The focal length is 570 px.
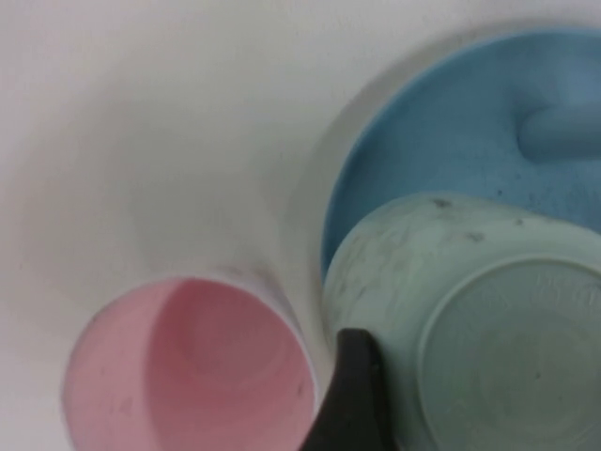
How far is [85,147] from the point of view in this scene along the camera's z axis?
0.273 meters

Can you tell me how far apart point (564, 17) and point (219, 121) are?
0.548ft

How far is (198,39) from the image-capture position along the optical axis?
0.270 metres

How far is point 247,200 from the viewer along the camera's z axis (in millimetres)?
274

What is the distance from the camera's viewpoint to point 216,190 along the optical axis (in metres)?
0.274

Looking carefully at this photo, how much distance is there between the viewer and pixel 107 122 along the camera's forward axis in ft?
0.895

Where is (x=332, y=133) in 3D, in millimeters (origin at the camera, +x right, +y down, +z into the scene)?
(17, -47, 270)

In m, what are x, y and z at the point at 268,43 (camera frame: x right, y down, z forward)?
(-0.014, -0.090, 0.270)

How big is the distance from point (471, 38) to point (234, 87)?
0.113m

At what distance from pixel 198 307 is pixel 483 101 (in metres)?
0.163

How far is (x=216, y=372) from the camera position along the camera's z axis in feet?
0.879

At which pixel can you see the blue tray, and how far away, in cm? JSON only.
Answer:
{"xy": [441, 140], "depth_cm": 26.6}

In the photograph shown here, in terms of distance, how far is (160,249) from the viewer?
0.903ft

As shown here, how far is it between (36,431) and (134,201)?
0.124m

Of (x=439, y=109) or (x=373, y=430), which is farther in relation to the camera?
(x=439, y=109)

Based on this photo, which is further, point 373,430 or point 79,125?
point 79,125

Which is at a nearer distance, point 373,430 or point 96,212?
point 373,430

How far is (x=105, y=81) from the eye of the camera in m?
0.272
